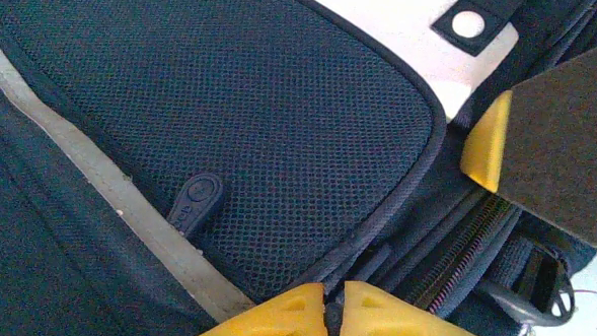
[request] quick one: wrist camera frame, up or down for the fingers to point at the backpack at x=244, y=102
[reply] up
[request] How much approach distance remains between the fingertips and the zipper at x=429, y=286, in inches? Digits only.
[reply] 1.0
[request] How far back from the lens is the backpack at x=244, y=102, in inches? Digits only.
[reply] 5.9
[request] The backpack at x=244, y=102 is to the right of the end effector, true?
[reply] No
[request] aligned with the zipper at x=429, y=286 within 0.64 inches?
[reply] No
